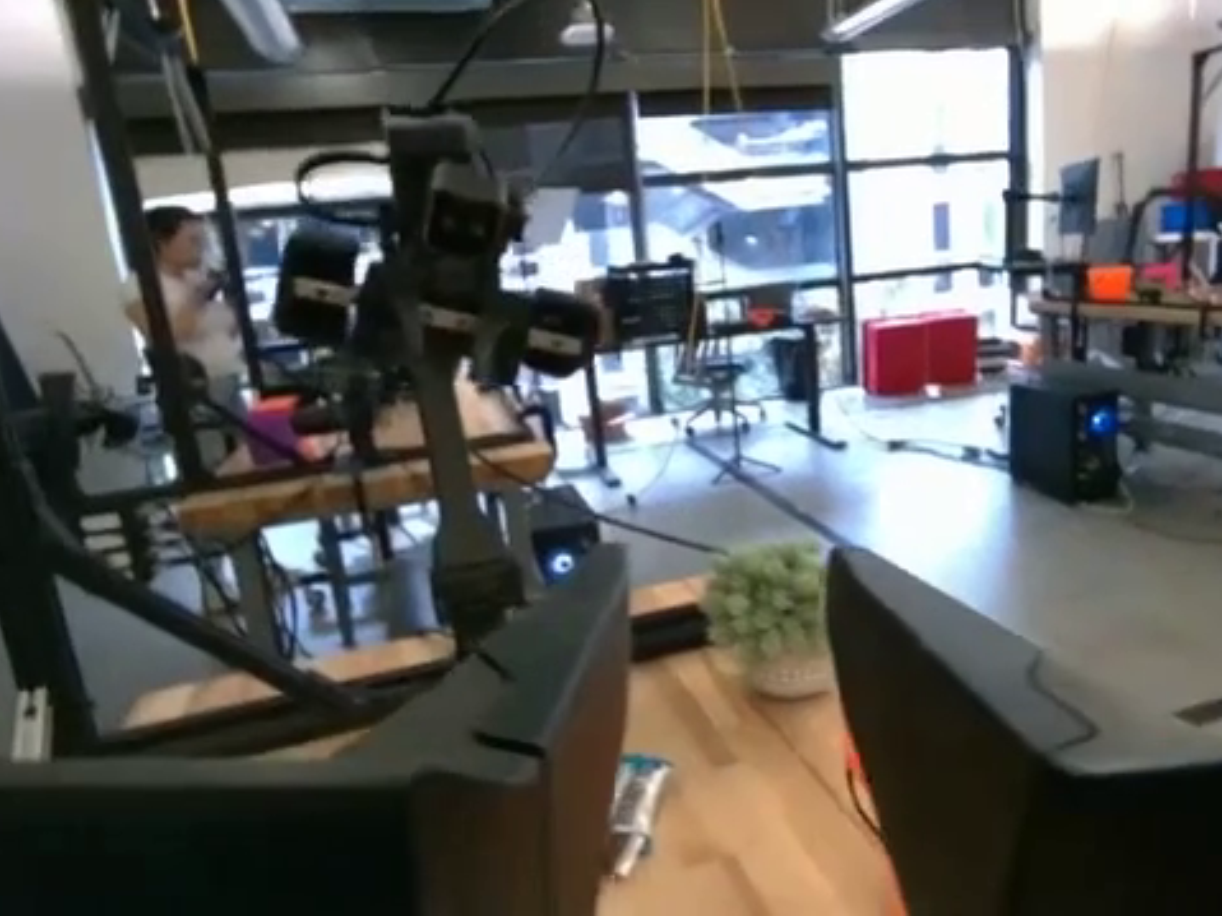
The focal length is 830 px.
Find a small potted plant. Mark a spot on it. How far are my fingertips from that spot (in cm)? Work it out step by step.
Where the fingertips would meet: at (753, 593), depth ≈ 10.9 cm
Small potted plant: at (764, 598), depth ≈ 73.0 cm
Ahead = object depth − fingertip depth = 73.0 − 10.9 = 62.1 cm
Right of the fingertips ≈ 7.0 cm
Down from the fingertips ≈ 11.0 cm
Straight-line distance = √(ahead² + right² + down²) = √(62.1² + 7.0² + 11.0²) = 63.5 cm
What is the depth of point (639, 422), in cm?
509.9
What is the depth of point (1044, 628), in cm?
259.3
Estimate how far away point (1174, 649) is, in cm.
240.1
